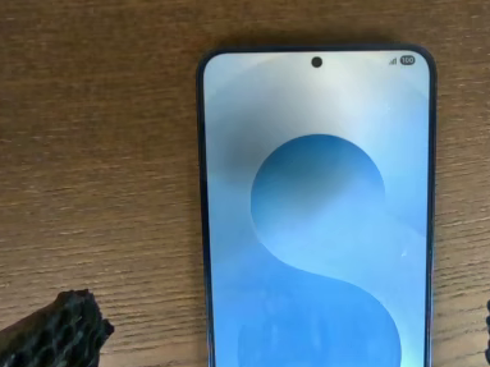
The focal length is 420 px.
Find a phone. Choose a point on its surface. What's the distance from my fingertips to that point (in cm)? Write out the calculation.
Where the fingertips would meet: pixel (294, 313), depth ≈ 9.5 cm
Phone: pixel (316, 114), depth ≈ 13.4 cm
Forward = object depth - fingertip depth = 13.4 - 9.5 = 3.9 cm
Right of the fingertips ≈ 0.7 cm
Down from the fingertips ≈ -5.1 cm
Straight-line distance = √(forward² + right² + down²) = √(3.9² + 0.7² + (-5.1)²) = 6.5 cm
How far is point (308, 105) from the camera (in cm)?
13.3
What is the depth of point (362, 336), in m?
0.142
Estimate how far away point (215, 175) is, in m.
0.135
